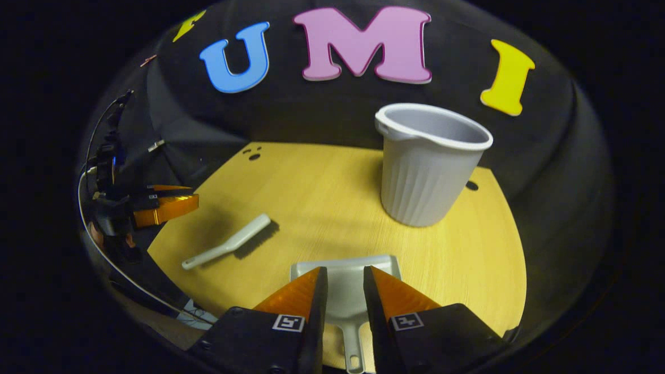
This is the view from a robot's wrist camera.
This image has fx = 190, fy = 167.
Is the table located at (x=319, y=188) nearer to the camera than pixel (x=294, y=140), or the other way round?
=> The table located at (x=319, y=188)
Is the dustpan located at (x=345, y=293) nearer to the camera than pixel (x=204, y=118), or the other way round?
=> The dustpan located at (x=345, y=293)
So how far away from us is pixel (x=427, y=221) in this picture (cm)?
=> 36 cm
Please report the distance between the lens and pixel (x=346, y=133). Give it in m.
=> 0.62 m
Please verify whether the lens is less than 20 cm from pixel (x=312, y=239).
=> No
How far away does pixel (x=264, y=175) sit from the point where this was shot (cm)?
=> 61 cm
